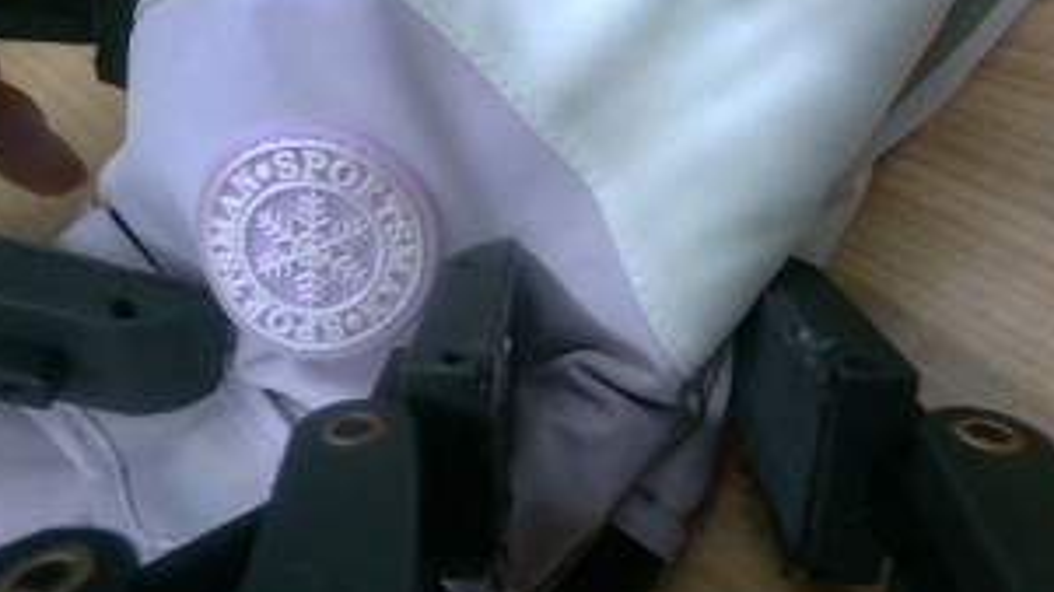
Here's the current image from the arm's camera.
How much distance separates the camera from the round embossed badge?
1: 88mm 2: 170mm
1

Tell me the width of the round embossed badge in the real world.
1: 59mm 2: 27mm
2

